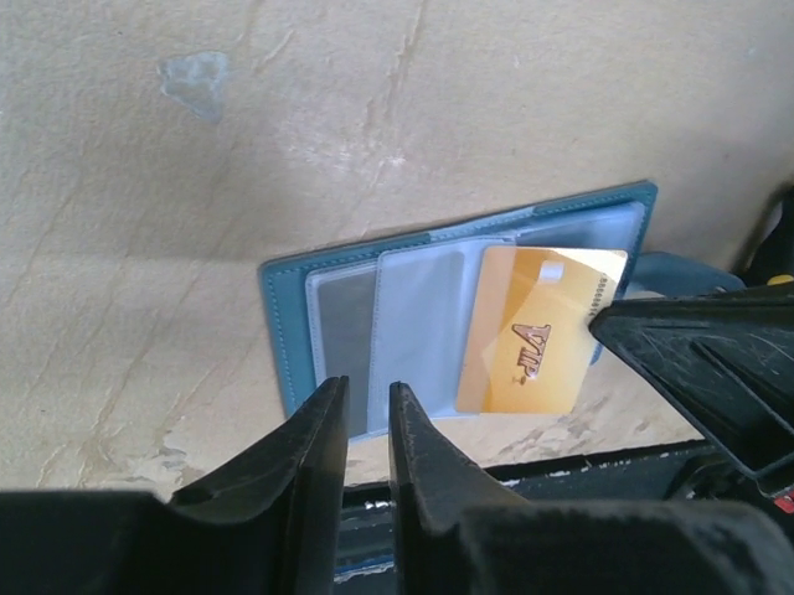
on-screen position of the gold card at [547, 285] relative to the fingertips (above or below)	above
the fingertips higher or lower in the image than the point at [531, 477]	higher
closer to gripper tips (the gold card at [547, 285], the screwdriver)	gold card
